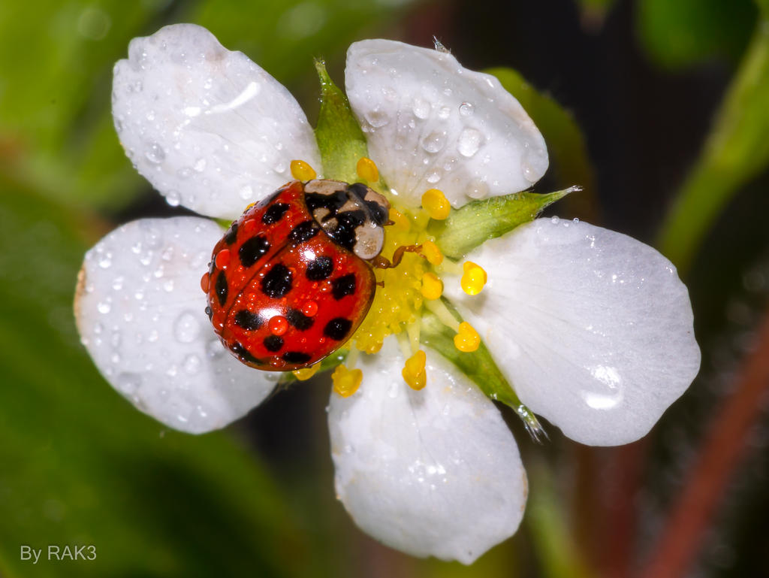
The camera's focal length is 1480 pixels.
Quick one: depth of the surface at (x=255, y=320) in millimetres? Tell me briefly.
43 millimetres or so.
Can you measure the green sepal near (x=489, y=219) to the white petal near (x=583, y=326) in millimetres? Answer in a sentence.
I'd say 5 millimetres.
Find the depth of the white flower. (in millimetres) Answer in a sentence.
The camera is 48 millimetres from the white flower.
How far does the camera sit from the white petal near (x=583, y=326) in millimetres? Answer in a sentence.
Its depth is about 45 millimetres.
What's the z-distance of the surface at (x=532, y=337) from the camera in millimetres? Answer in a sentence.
The surface at (x=532, y=337) sits about 46 millimetres away.
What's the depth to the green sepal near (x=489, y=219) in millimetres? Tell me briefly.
Roughly 47 millimetres.
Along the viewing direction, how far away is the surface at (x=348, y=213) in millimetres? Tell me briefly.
45 millimetres or so.
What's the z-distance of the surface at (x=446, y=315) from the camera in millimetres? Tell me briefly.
Approximately 48 millimetres.
